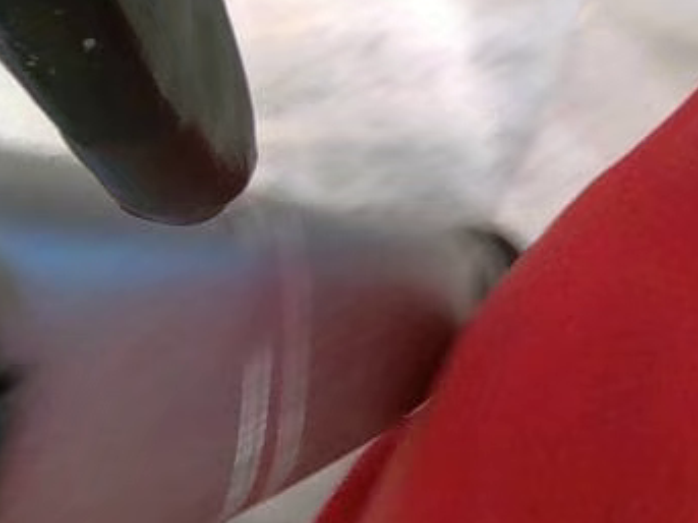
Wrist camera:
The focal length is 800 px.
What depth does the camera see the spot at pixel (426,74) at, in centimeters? 67.7 centimeters
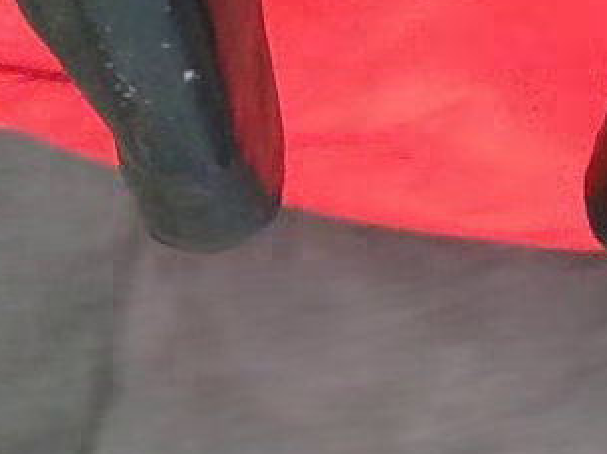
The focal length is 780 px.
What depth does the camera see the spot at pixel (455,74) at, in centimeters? 19.9 centimeters
